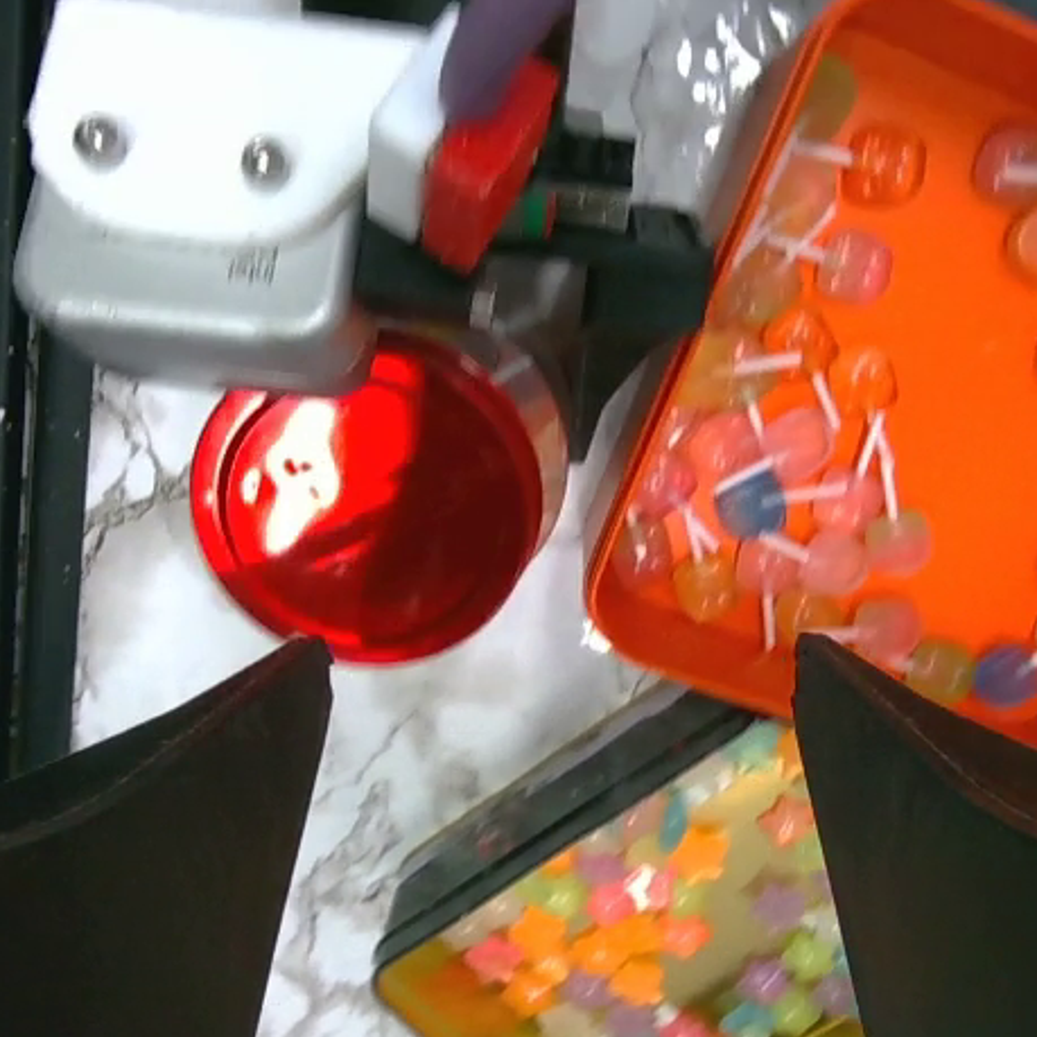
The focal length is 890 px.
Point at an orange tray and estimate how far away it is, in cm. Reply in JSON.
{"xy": [945, 66], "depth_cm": 24.9}
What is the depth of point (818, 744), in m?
0.133
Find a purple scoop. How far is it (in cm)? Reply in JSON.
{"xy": [500, 25], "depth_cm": 8.1}
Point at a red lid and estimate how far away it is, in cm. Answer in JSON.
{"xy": [369, 518], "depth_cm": 15.7}
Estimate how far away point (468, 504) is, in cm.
15.7
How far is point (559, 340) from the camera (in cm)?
27.1
